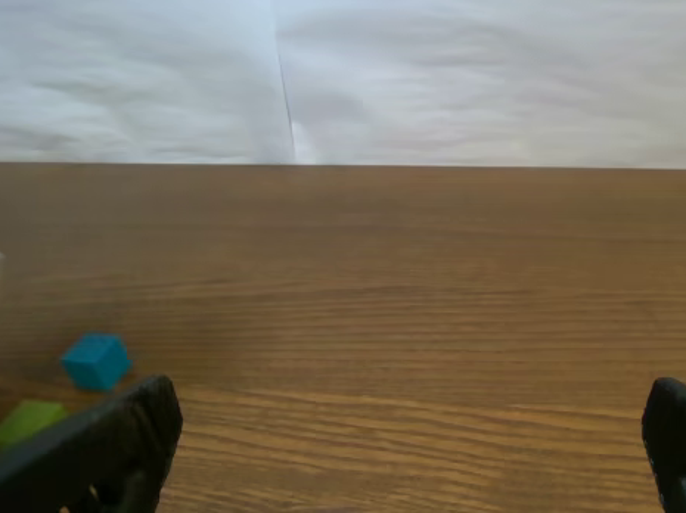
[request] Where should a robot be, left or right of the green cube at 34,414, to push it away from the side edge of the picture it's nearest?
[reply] left
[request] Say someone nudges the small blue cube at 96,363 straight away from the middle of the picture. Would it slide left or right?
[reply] left
